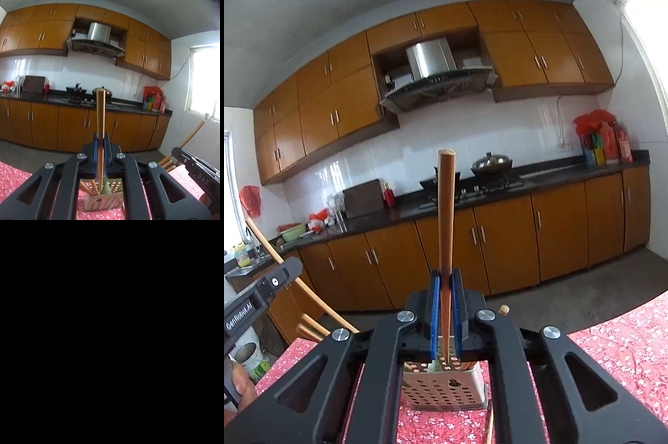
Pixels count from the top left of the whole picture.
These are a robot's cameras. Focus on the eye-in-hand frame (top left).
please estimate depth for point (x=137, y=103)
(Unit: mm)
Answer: Depth: 2132 mm.
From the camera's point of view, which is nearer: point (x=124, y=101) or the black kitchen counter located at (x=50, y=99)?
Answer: The black kitchen counter located at (x=50, y=99) is the nearer one.
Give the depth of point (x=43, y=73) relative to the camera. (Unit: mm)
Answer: I'd say 1465 mm.
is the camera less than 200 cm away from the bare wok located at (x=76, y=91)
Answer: yep
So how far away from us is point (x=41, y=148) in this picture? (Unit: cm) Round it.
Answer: It's about 119 cm away.
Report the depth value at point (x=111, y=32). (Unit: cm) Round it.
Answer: About 158 cm.
